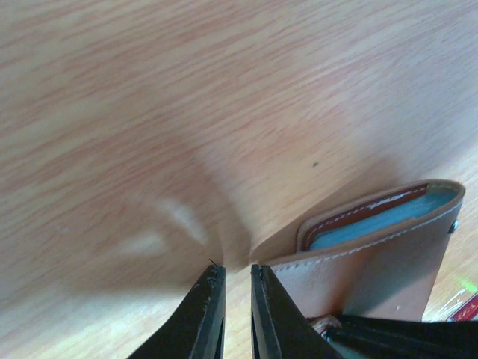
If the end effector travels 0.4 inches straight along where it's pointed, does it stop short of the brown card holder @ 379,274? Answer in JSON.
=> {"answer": true}
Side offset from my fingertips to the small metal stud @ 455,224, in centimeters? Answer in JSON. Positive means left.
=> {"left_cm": -9.4}
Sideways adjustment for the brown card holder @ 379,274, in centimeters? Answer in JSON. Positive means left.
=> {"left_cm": -6.0}
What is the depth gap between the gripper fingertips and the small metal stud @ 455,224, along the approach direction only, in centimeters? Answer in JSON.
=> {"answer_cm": 3.4}
